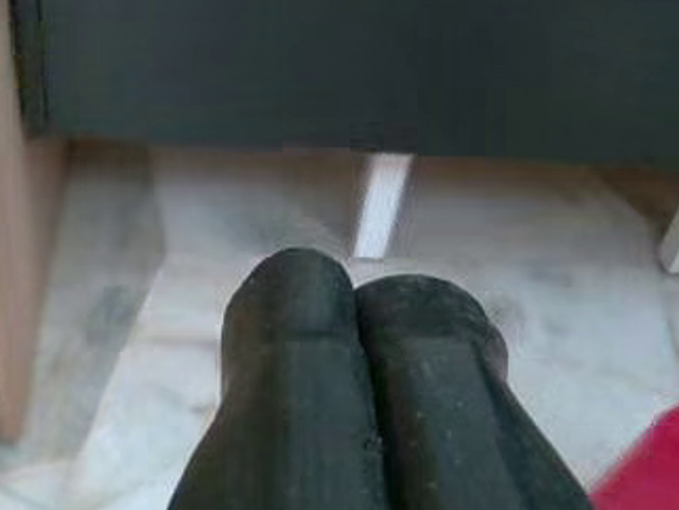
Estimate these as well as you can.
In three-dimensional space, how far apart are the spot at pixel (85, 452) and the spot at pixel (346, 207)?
45.3 centimetres.
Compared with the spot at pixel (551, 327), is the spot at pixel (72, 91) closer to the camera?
Yes.
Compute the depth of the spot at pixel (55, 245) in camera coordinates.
91.3 centimetres.
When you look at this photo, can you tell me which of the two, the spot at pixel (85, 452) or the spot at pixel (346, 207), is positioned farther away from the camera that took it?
The spot at pixel (346, 207).
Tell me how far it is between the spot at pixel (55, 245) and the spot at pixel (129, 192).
13.3 centimetres.
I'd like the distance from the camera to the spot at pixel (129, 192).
101.5 centimetres.
